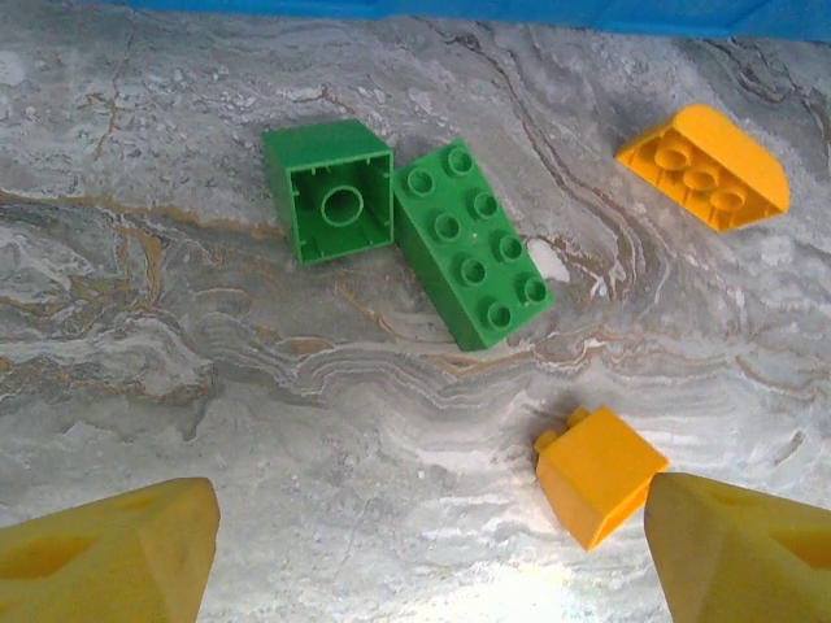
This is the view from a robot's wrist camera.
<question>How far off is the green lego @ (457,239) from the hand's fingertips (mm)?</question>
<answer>91</answer>
